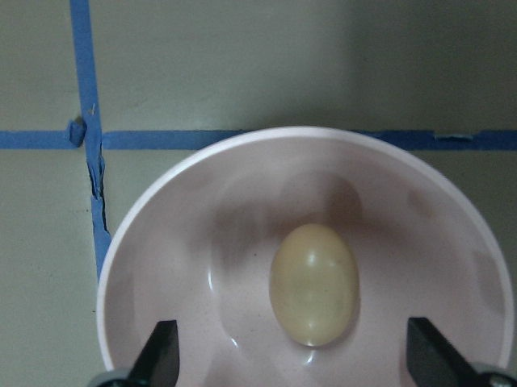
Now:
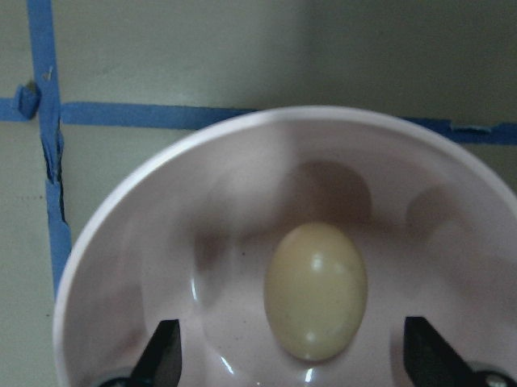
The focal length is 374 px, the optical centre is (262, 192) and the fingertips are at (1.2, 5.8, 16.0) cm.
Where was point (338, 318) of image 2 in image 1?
[330, 307]
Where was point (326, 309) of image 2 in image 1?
[320, 298]
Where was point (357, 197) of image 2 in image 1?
[349, 202]
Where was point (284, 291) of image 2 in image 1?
[285, 284]
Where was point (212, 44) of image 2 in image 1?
[222, 78]
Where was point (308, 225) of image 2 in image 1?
[306, 226]
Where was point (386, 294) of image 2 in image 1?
[380, 286]
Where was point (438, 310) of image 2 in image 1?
[426, 300]
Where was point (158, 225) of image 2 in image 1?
[178, 229]
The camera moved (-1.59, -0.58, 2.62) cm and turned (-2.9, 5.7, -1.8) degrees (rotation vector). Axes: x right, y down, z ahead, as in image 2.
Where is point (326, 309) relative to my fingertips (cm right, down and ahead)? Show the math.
Match in image 1: (320, 298)
Lens distortion: small
Without the rotation = (320, 298) rotated by (2.9, -5.7, 1.8) degrees = (279, 278)
Parallax in x = 279 - 326 = -47 px
Pixels from centre = 279 - 262 = 17 px
Depth = (focal length * move right - pixels from centre * move ahead) / parallax = (374 * (-1.59) - 17 * 2.62) / (-47) = (-594.66 - 44.54) / (-47) = -639.2 / (-47) = 13.6 cm
Right of the camera = (x - centre x) * depth / focal length = (326 - 262) * 13.6 / 374 = 2.3 cm
Down from the camera = (y - centre y) * depth / focal length = (309 - 192) * 13.6 / 374 = 4.3 cm
Offset = (right, down, depth) - fingertips = (2.3, 4.3, 13.6) - (1.2, 5.8, 16.0) = (1.1, -1.5, -2.4) cm
Between the fingers? no
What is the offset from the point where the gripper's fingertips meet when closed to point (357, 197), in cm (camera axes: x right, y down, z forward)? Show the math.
Match in image 1: (349, 202)
Lens distortion: small
Without the rotation = (349, 202) rotated by (2.9, -5.7, 1.8) degrees = (310, 185)
Parallax in x = 310 - 357 = -47 px
Pixels from centre = 310 - 262 = 48 px
Depth = (focal length * move right - pixels from centre * move ahead) / parallax = (374 * (-1.59) - 48 * 2.62) / (-47) = (-594.66 - 125.76) / (-47) = -720.42 / (-47) = 15.3 cm
Right of the camera = (x - centre x) * depth / focal length = (357 - 262) * 15.3 / 374 = 3.9 cm
Down from the camera = (y - centre y) * depth / focal length = (197 - 192) * 15.3 / 374 = 0.2 cm
Offset = (right, down, depth) - fingertips = (3.9, 0.2, 15.3) - (1.2, 5.8, 16.0) = (2.7, -5.6, -0.7) cm
Between the fingers? no
